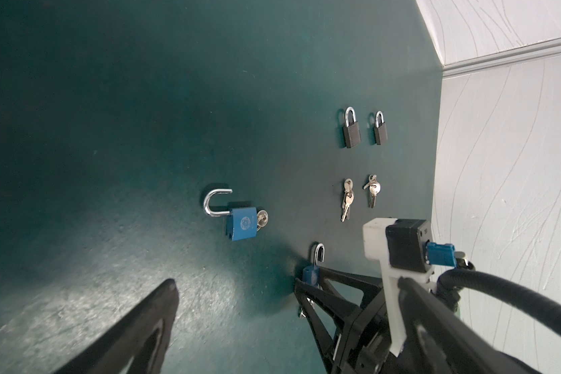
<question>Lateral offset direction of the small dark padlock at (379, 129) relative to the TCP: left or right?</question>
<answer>Looks like right.</answer>
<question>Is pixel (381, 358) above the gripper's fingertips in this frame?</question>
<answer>No.</answer>
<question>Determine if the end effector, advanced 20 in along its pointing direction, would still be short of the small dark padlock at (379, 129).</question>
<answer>No.</answer>
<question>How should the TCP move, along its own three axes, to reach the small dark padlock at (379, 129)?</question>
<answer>Move the gripper 6.3 in right, 1.3 in down and 11.7 in forward.</answer>
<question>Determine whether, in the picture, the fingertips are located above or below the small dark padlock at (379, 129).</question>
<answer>In the picture, the fingertips are below the small dark padlock at (379, 129).</answer>
